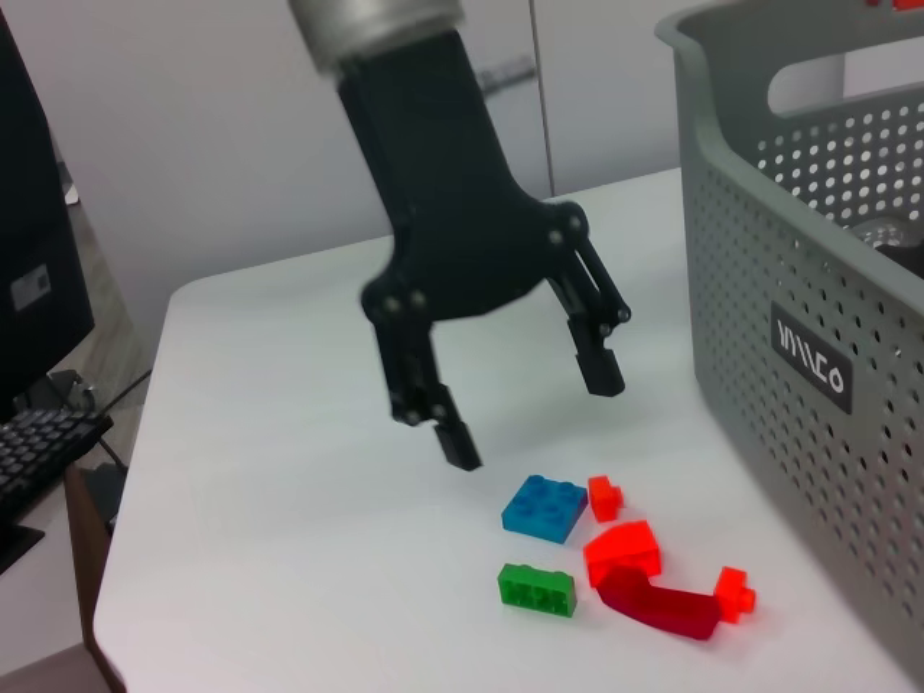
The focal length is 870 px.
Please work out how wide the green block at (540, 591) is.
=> Approximately 1.8 centimetres.
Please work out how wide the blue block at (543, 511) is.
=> Approximately 3.3 centimetres.
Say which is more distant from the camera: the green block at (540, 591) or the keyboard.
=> The keyboard.
